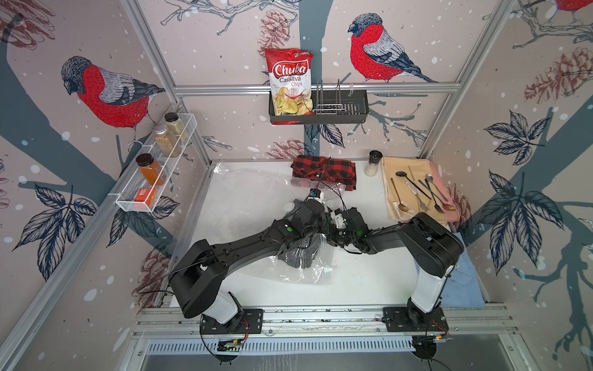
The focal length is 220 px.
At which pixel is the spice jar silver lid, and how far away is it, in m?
(168, 142), 0.769 m
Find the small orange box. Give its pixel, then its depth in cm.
(144, 194), 68.7 cm
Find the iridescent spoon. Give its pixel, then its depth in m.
(447, 206), 1.019 m
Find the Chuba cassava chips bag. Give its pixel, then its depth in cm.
(291, 81), 82.7 cm
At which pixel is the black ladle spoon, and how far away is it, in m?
(401, 174), 1.160 m
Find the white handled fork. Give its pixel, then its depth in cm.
(411, 187), 109.4 cm
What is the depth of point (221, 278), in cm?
42.6
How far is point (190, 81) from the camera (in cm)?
94.2
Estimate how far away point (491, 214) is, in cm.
82.8
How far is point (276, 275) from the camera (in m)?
0.827
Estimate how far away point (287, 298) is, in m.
0.806
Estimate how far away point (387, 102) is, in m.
1.056
